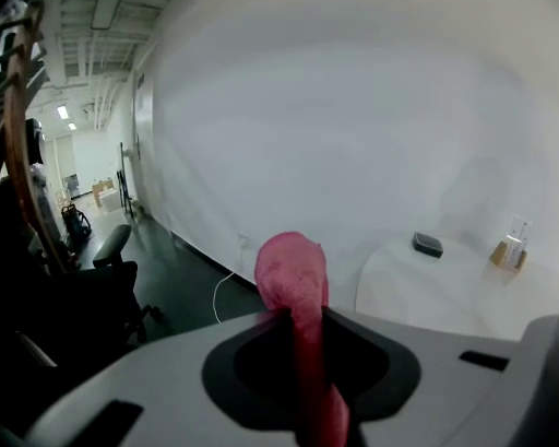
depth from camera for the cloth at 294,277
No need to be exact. 4 inches
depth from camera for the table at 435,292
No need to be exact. 7 inches
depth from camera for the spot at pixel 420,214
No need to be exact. 16 inches
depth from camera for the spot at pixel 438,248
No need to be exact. 10 inches
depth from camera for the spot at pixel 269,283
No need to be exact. 4 inches
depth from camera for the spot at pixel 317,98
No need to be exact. 18 inches
